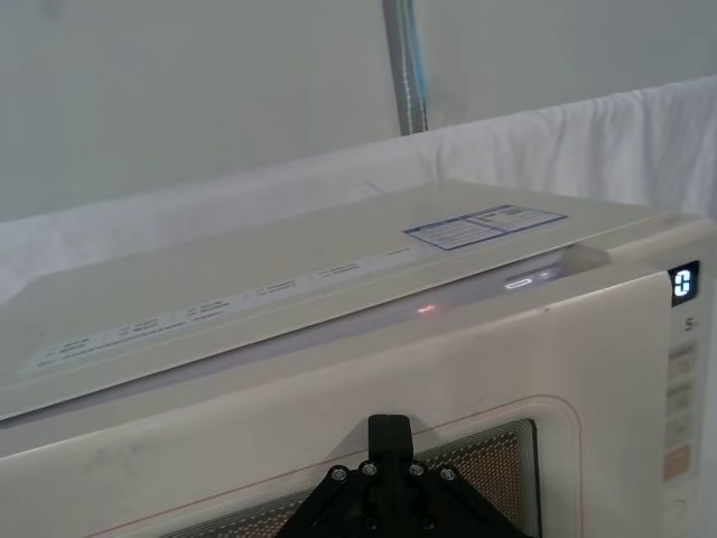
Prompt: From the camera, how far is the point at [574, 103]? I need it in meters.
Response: The depth is 0.645 m.

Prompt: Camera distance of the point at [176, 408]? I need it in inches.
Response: It's about 6.5 in away.

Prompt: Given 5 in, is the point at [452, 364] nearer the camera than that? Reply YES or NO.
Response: NO.

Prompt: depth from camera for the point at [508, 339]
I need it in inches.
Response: Around 7.1 in.

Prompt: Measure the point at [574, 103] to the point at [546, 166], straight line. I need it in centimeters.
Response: I'd say 11.0 cm.

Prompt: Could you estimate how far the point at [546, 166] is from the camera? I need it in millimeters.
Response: Around 627 mm.

